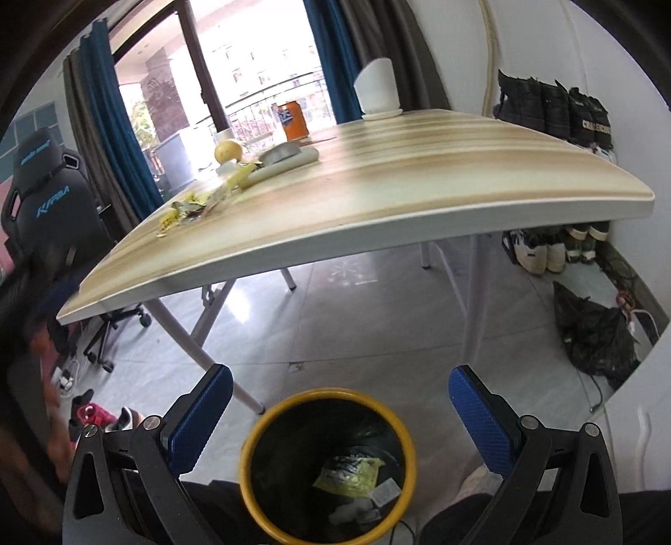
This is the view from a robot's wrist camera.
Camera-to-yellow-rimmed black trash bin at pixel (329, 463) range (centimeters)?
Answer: 44.6 cm
